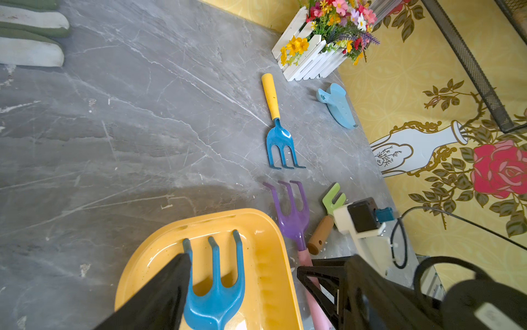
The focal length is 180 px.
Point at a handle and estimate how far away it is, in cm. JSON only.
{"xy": [268, 81], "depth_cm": 40.0}
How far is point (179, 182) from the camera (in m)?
0.25
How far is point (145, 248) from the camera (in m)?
0.15
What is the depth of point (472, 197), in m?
0.49
